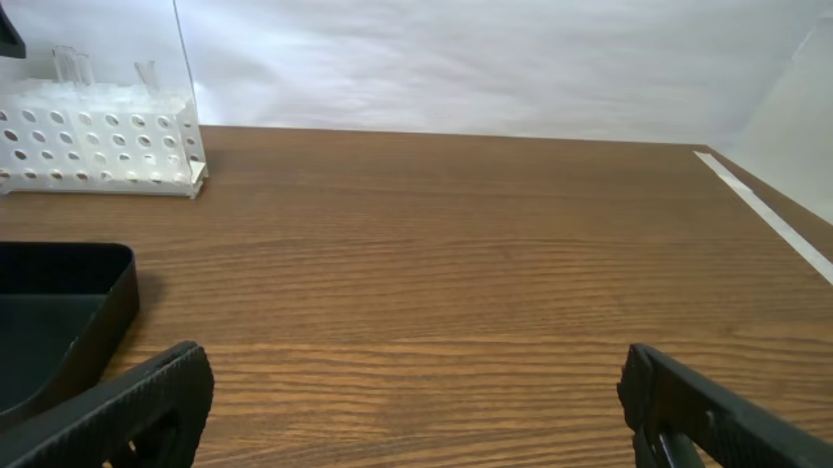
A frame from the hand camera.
The range from the camera to the tray at (55, 323) is 0.284 metres.
In the gripper's forward direction, the gap from the tips to the rack at (99, 147) measures 0.289 metres.
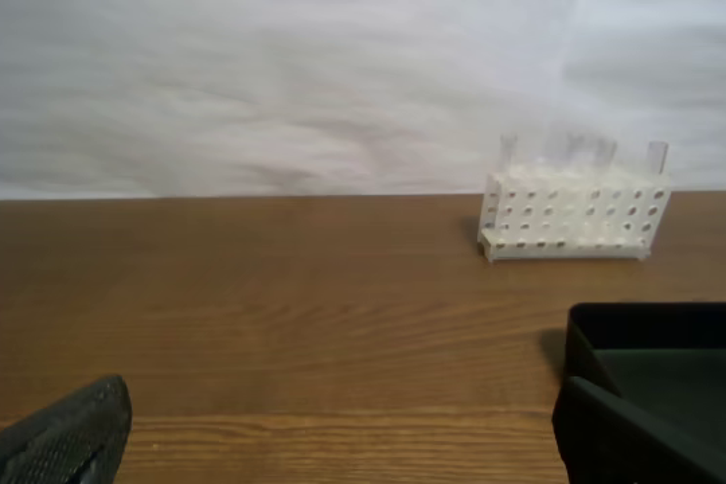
The range from the camera to the tray at (689, 363) is 0.337 metres.
In the gripper's forward direction, the gap from the tips to the rack at (573, 214) measures 0.358 metres.
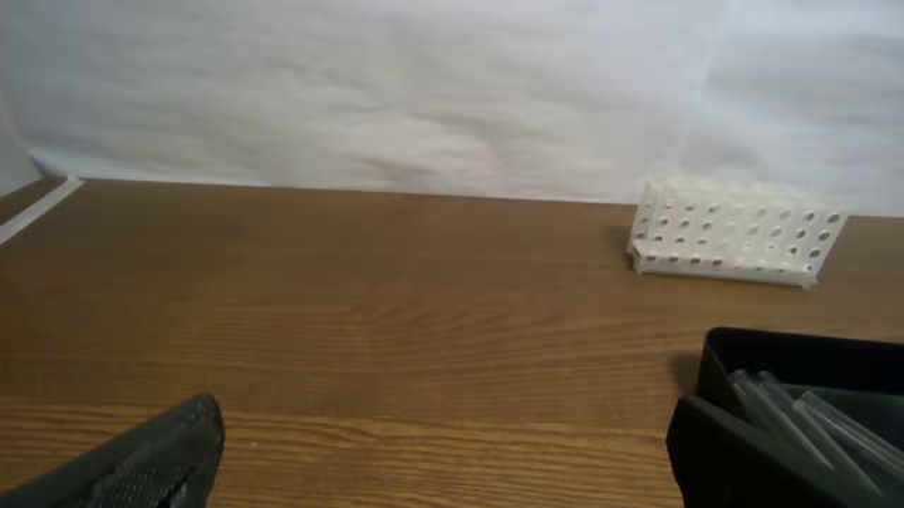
The range from the camera to the tubes at (811, 421) is 0.305 metres.
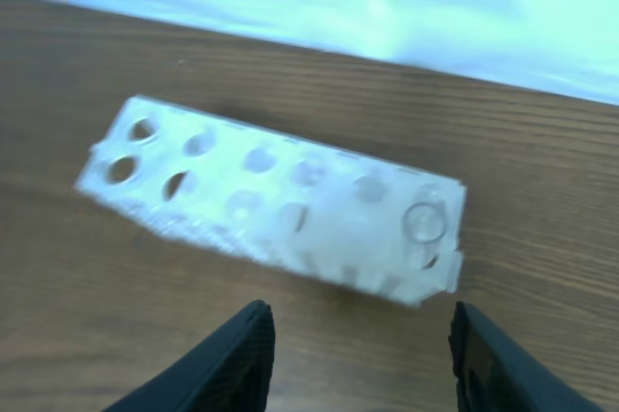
The range from the camera to the rack at (225, 196) is 0.182 metres.
